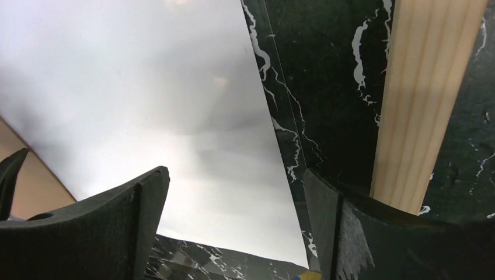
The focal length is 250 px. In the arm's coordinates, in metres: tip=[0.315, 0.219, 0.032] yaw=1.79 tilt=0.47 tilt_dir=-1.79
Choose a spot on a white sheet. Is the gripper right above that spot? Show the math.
White sheet: at (133, 96)
Spot straight below the gripper: (246, 154)
Offset right in the image ~ -0.080 m
Offset up in the image ~ 0.025 m
Image right, in the arm's axes = (cos(yaw), sin(yaw)) = (cos(1.79), sin(1.79)) = (-0.217, 0.976)
Image up, in the arm's axes = (-sin(yaw), cos(yaw)) = (-0.976, -0.217)
Move = offset right * image right + offset up * image up = -0.080 * (-0.217, 0.976) + 0.025 * (-0.976, -0.217) = (-0.007, -0.084) m
Target = tip + move = (0.315, 0.219) + (-0.007, -0.084) = (0.308, 0.135) m
Length of the move = sqrt((-0.007)**2 + (-0.084)**2) = 0.084 m
Lined up (within 0.02 m)? 0.084 >= 0.02, so no
